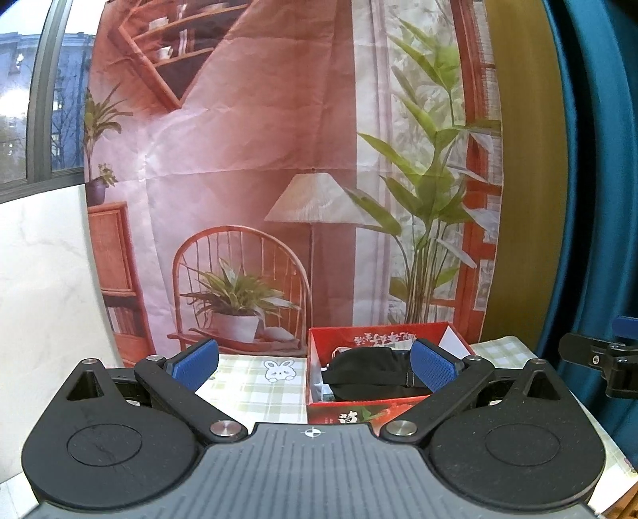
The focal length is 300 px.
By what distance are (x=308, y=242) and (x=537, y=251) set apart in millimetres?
694

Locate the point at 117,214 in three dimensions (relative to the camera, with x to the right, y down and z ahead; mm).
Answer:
(-626, -170, 790)

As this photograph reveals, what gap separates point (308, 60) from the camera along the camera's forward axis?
613mm

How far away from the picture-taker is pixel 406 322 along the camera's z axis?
798 mm

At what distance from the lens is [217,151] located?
712 mm

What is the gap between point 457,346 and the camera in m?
0.55

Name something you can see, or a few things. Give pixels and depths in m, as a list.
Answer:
- bench (247, 391): 0.607 m
- red box (343, 415): 0.403 m

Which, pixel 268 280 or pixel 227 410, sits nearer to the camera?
pixel 227 410

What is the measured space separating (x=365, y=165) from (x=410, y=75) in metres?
0.27

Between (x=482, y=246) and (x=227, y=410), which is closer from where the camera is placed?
(x=227, y=410)

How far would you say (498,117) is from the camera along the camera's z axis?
598mm

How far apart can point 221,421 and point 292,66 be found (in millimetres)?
781

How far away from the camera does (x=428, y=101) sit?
2.016ft

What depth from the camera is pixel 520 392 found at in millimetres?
64

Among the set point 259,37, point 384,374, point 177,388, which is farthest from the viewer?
point 259,37

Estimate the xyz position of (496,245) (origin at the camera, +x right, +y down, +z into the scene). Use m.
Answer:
(0.503, -0.061, 0.704)

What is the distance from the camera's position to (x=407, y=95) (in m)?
0.62

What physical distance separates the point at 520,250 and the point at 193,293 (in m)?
0.98
